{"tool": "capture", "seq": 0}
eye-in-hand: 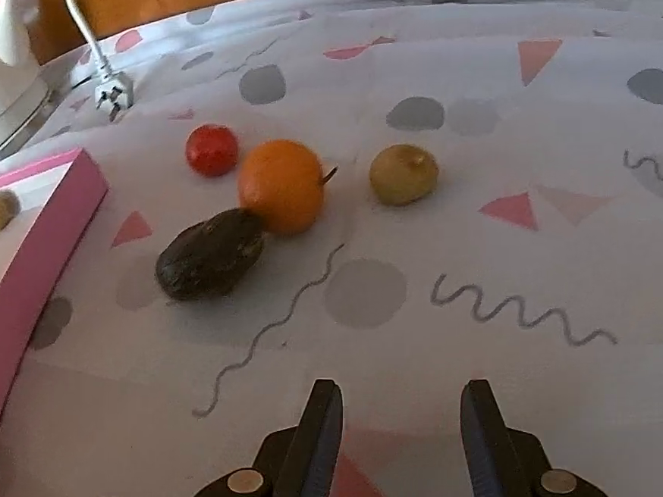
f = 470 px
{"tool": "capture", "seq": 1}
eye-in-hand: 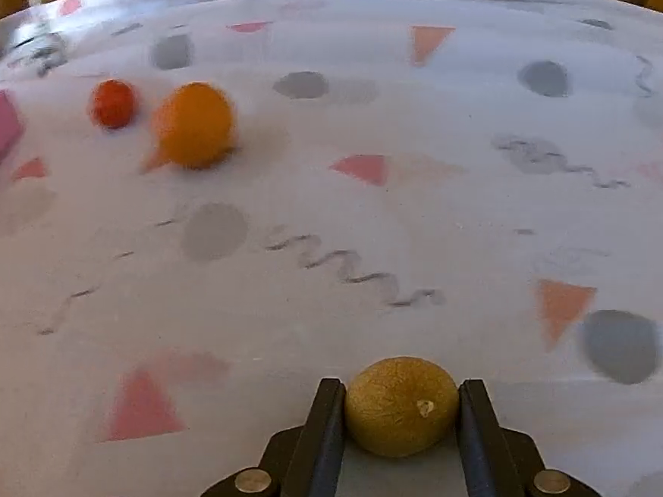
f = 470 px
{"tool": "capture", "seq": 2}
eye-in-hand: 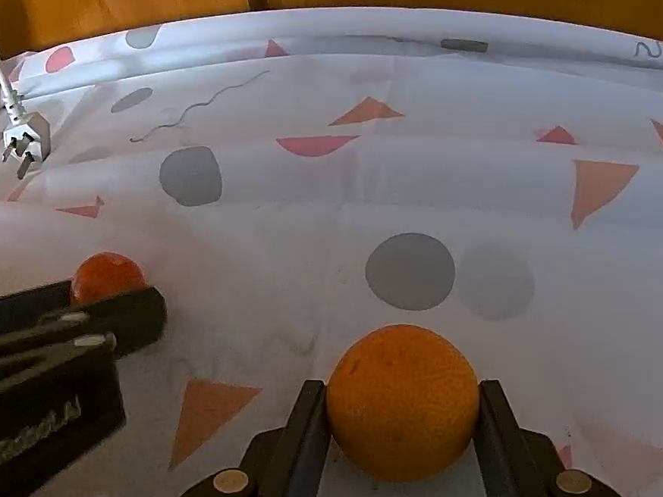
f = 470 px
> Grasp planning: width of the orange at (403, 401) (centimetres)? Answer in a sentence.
The breadth of the orange at (403, 401) is about 3.7 cm.
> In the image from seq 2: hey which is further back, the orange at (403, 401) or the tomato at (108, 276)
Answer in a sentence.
Of the orange at (403, 401) and the tomato at (108, 276), the more remote from the camera is the tomato.
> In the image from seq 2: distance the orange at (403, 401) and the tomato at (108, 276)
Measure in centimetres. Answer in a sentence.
A straight line from the orange at (403, 401) to the tomato at (108, 276) would be 11.1 cm long.
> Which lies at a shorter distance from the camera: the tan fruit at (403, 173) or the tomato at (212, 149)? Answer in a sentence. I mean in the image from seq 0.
Between the tomato at (212, 149) and the tan fruit at (403, 173), the nearer to the camera turns out to be the tan fruit.
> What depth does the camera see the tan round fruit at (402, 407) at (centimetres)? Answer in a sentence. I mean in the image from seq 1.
The tan round fruit at (402, 407) is at a depth of 10.7 cm.
